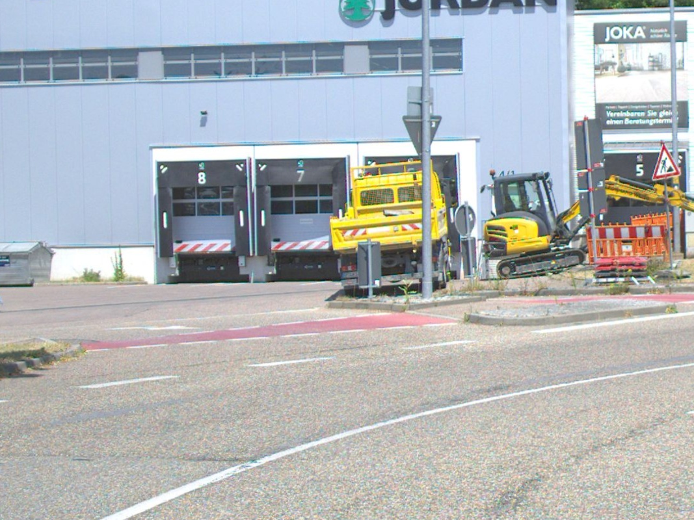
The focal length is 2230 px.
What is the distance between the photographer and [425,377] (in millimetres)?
20803

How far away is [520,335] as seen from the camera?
87.7ft

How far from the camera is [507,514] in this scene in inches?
454

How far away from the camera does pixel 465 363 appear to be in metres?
22.7

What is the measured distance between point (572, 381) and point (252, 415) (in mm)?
4057

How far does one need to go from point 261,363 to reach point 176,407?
4.90 m

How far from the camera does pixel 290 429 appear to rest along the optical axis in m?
16.1

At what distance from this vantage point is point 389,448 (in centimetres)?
1476

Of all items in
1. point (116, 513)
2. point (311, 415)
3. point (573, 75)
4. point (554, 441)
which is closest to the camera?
point (116, 513)

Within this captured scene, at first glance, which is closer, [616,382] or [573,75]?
[616,382]

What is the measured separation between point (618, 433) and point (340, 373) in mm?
6147

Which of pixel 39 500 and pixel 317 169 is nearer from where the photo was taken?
pixel 39 500

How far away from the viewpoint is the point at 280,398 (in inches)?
732

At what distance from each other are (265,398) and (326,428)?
2.37 metres

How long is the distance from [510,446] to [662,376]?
637 cm

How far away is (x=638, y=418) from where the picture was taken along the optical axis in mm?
16838

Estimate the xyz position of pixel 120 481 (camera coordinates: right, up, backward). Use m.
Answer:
(-1.33, -1.29, -13.15)

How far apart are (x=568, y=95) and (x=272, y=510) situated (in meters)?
68.3

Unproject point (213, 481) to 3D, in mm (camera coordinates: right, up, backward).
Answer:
(-788, -1297, -13160)

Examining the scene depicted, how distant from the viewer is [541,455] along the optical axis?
14.2 metres

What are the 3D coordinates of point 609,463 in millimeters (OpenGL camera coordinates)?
(1636, -1255, -13818)

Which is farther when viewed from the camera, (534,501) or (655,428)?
(655,428)

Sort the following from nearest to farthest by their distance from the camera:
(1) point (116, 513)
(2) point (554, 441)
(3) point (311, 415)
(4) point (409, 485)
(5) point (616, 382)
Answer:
(1) point (116, 513)
(4) point (409, 485)
(2) point (554, 441)
(3) point (311, 415)
(5) point (616, 382)
